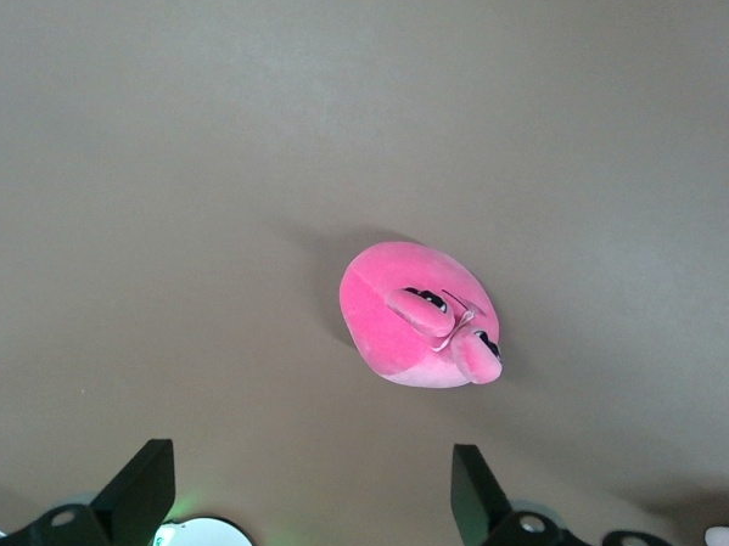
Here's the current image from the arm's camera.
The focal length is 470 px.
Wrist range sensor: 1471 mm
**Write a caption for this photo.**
A pink plush toy rests on a plain surface beyond a robot's gripper.

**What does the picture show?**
A pink plush toy with black eye markings lies on a plain greyish-beige surface, with dark gripper parts at the bottom edge.

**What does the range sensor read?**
1471 mm

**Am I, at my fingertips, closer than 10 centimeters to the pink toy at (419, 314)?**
No.

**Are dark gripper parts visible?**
Yes, at the bottom edge.

